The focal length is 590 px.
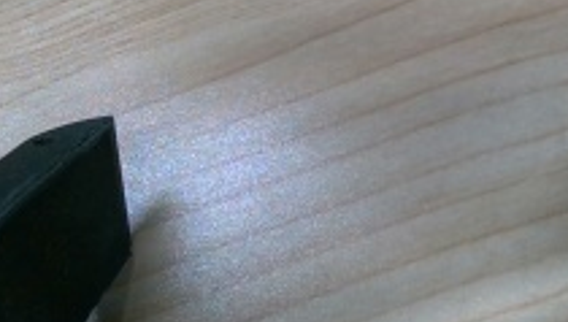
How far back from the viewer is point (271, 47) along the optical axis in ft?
0.484

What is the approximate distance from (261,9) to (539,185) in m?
0.082

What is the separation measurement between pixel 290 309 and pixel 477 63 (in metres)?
0.073

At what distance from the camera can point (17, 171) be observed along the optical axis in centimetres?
8.1

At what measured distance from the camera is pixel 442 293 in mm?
120

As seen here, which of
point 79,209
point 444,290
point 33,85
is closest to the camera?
point 79,209

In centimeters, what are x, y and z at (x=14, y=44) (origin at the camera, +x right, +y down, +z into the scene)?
(-6.9, -3.0, 15.6)

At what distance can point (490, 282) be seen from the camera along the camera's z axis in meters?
0.120

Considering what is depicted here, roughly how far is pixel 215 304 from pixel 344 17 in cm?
7.6

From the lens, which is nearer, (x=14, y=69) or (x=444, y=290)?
(x=444, y=290)

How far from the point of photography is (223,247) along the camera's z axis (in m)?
0.129

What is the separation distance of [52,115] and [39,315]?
79 millimetres

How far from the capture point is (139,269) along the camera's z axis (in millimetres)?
129

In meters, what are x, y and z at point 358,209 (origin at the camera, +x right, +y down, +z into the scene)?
(0.017, 0.010, 0.129)

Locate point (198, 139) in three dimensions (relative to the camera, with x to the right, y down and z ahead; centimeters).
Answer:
(-1.9, -0.5, 14.0)

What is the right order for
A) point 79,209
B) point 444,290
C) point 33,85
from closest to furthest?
point 79,209 → point 444,290 → point 33,85

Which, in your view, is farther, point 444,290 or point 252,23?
point 252,23

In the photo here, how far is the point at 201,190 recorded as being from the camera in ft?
0.442

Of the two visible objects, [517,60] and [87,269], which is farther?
[517,60]

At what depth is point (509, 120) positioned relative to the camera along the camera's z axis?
0.435ft

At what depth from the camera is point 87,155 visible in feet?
0.287
